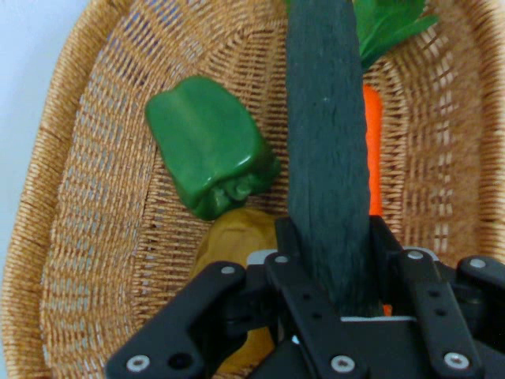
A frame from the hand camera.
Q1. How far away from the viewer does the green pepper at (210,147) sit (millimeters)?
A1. The camera is 267 millimeters from the green pepper at (210,147).

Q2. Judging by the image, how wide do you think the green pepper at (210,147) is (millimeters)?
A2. Roughly 57 millimeters.

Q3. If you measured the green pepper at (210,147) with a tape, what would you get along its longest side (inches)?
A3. around 3.2 inches

